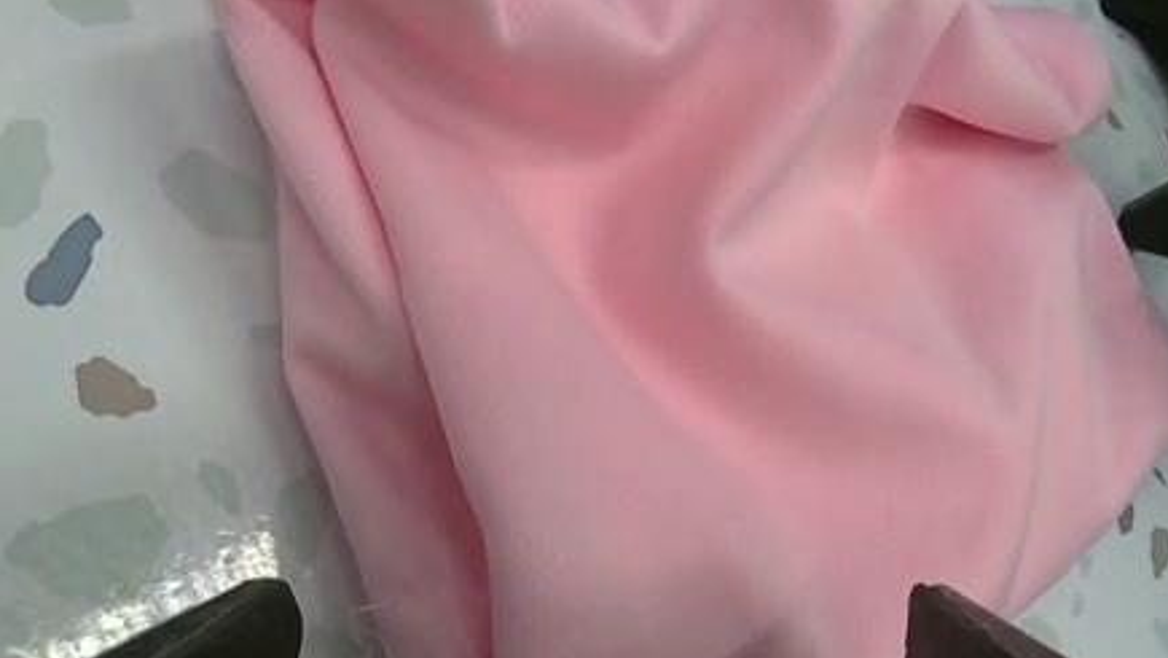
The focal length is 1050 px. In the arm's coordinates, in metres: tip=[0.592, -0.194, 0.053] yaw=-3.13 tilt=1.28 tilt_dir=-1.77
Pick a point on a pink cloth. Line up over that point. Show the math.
Pink cloth: pixel (720, 315)
Going straight down, the gripper lands at: (598, 605)
Error right in the image ≈ 0.021 m
Error up in the image ≈ 0.050 m
Image right, in the arm's axes = (cos(yaw), sin(yaw)) = (cos(-3.13), sin(-3.13)) = (-1.000, -0.012)
Image up, in the arm's axes = (-sin(yaw), cos(yaw)) = (0.012, -1.000)
Move = error right × image right + error up × image up = 0.021 × (-1.000, -0.012) + 0.050 × (0.012, -1.000) = (-0.020, -0.050) m
New position = tip + move = (0.592, -0.194) + (-0.020, -0.050) = (0.572, -0.244) m
Length of the move = √((-0.020)² + (-0.050)²) = 0.054 m
Already lined up (within 0.02 m)? 0.054 ≥ 0.02, so no
